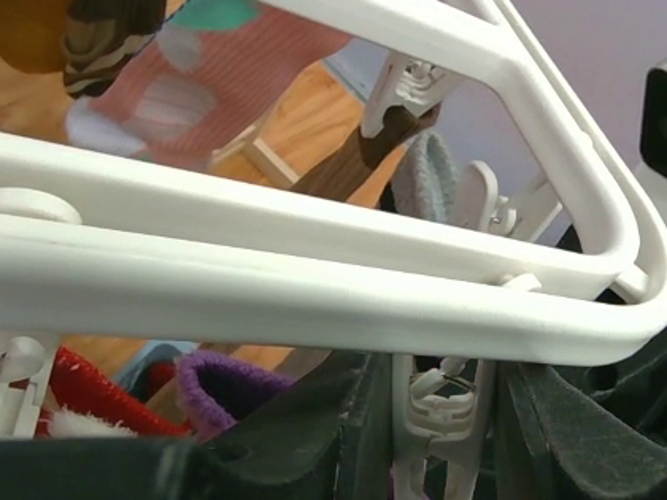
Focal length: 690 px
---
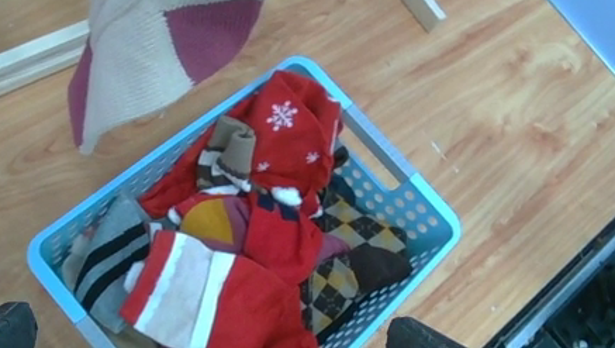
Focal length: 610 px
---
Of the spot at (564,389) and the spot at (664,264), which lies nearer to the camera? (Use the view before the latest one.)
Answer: The spot at (564,389)
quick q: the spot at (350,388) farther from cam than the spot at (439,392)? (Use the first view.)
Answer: No
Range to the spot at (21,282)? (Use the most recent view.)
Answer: Approx. 45.2 centimetres
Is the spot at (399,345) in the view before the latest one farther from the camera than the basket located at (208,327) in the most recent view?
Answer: No
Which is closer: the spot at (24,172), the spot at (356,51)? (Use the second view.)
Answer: The spot at (24,172)
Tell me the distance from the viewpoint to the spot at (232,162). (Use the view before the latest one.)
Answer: Approx. 72.6 centimetres
